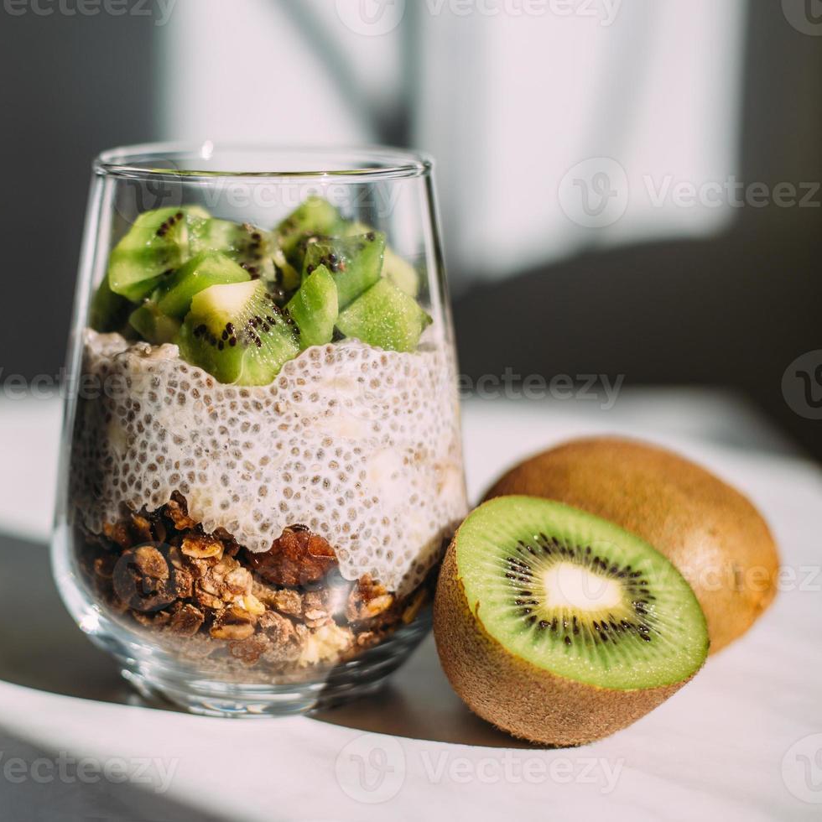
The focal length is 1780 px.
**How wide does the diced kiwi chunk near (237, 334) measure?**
2.0 centimeters.

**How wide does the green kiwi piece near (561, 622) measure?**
5.3 centimeters.

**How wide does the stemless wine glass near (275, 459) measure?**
7.7 centimeters.

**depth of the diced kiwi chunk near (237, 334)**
33.6 centimeters.

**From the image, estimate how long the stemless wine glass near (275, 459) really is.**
11.1 centimeters.

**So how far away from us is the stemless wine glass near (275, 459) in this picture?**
34.2 centimeters.

